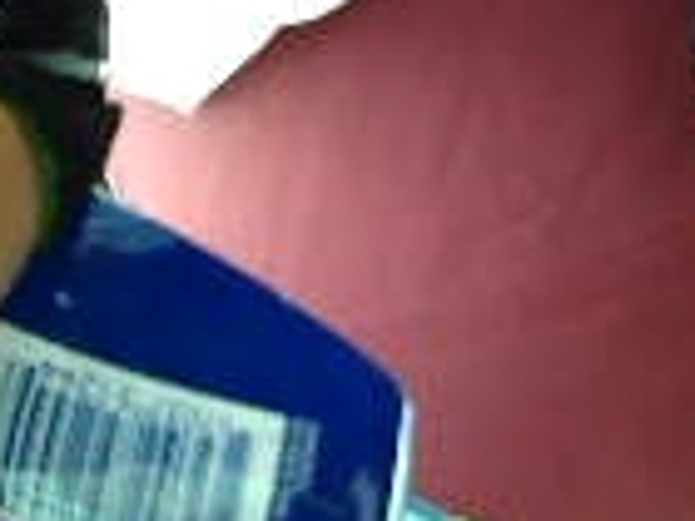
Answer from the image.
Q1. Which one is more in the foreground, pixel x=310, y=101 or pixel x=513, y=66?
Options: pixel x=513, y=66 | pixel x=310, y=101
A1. pixel x=513, y=66

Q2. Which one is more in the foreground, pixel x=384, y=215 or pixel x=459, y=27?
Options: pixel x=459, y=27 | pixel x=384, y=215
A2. pixel x=459, y=27

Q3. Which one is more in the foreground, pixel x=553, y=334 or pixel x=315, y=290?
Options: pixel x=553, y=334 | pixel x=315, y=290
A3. pixel x=553, y=334

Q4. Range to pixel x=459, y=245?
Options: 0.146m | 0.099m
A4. 0.146m

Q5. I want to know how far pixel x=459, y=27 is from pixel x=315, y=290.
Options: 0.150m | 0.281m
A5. 0.150m

